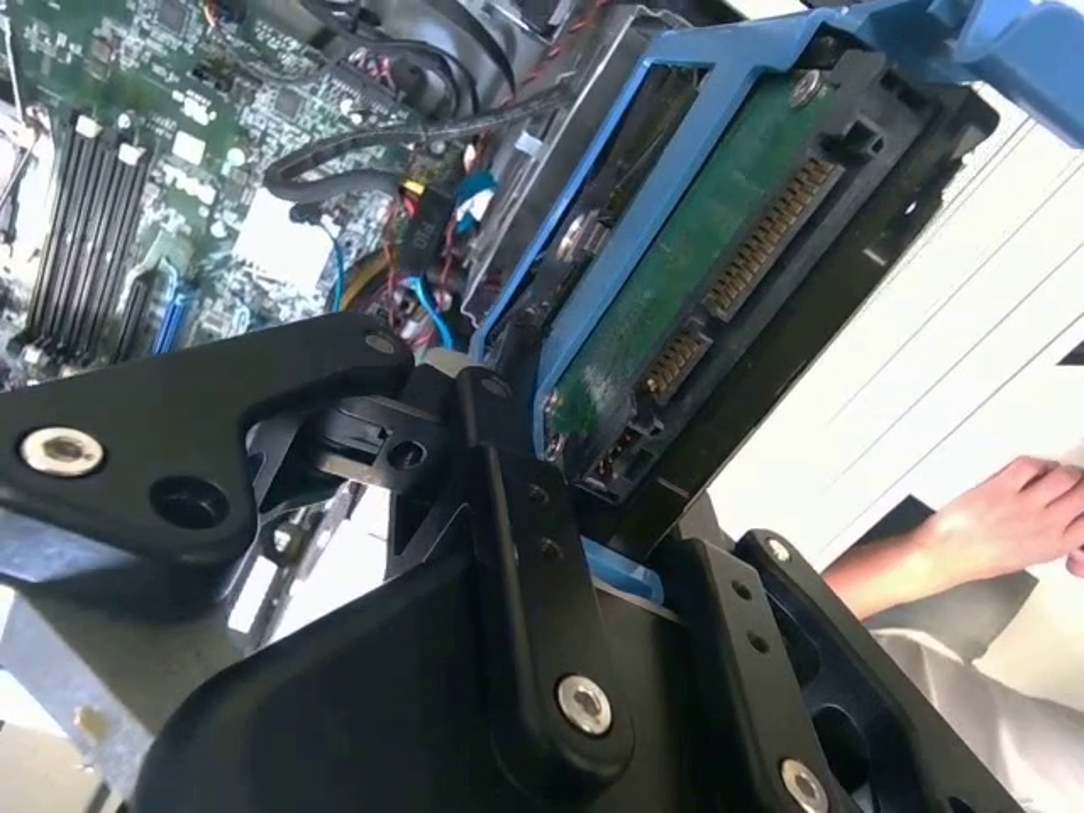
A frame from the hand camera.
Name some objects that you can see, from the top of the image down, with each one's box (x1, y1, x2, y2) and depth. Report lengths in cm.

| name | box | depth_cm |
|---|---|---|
| black cable | [300, 0, 481, 115] | 30.9 |
| black cable | [203, 0, 332, 86] | 31.6 |
| green motherboard | [8, 0, 412, 324] | 31.9 |
| black cable | [264, 85, 572, 203] | 19.8 |

